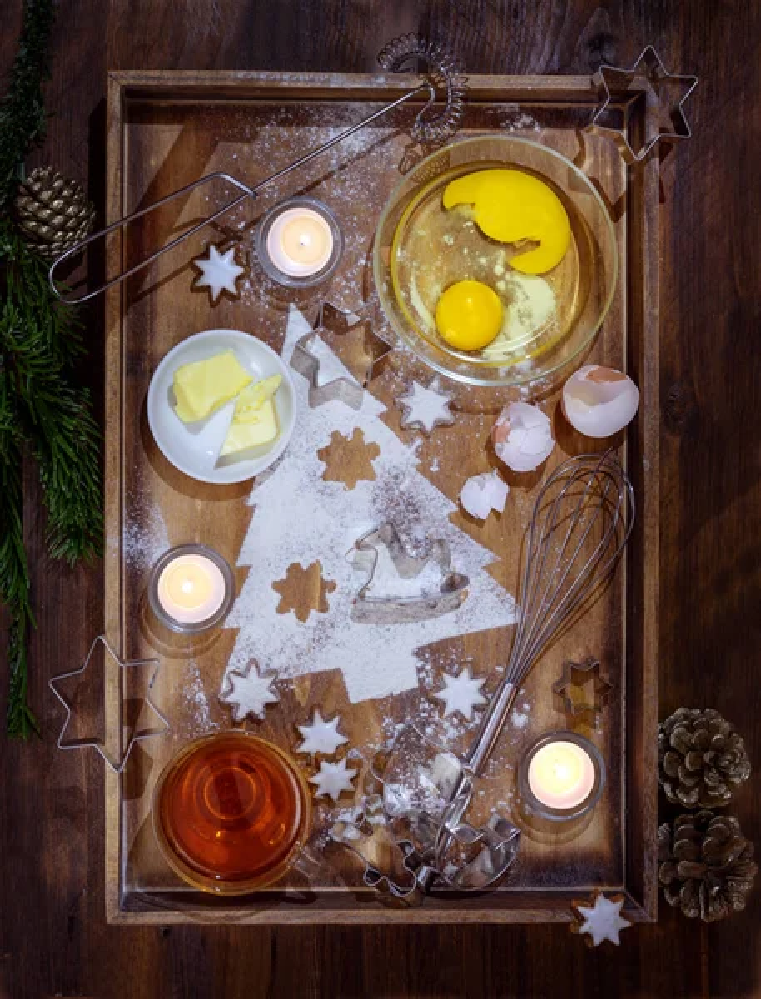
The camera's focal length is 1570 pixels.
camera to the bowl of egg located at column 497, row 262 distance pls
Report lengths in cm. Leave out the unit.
85.9

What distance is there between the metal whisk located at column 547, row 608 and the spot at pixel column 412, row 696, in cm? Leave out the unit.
8.9

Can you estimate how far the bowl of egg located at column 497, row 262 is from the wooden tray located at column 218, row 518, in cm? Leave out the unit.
20.7

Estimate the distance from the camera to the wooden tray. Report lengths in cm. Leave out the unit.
86.2

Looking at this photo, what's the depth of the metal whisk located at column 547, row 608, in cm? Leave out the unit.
86.7

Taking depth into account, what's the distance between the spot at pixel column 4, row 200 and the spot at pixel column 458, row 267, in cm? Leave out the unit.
24.5

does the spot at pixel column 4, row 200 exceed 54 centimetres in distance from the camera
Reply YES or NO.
YES

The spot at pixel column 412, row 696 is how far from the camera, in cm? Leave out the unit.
86.8

